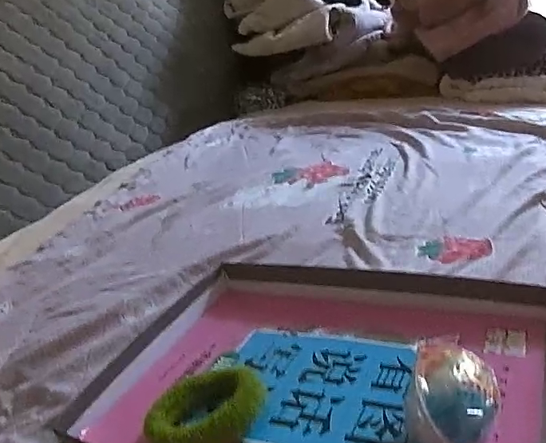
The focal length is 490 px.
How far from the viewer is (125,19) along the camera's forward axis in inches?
45.72

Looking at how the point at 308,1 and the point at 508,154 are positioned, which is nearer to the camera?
the point at 508,154

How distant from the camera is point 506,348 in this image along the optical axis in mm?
305

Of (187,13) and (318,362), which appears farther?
(187,13)

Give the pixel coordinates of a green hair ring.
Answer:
(202, 402)

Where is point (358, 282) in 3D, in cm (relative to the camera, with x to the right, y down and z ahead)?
(7.1, 5.0, 40.0)

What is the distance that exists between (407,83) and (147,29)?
2.329 feet

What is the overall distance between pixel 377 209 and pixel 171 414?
355 millimetres

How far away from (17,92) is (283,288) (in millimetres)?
784

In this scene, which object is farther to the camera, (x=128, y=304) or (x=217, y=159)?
(x=217, y=159)

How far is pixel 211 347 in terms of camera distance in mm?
386

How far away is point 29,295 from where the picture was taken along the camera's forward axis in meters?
0.552

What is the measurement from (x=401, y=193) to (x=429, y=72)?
79.8cm

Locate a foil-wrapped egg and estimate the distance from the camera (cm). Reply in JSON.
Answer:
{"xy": [455, 398], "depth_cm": 21.1}

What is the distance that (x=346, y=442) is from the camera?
259mm

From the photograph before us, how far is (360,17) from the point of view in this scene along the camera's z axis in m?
1.350

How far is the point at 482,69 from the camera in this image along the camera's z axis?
1.140m

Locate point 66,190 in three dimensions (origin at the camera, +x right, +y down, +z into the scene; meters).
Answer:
(-0.439, -0.086, 0.982)

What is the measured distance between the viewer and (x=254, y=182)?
0.732m
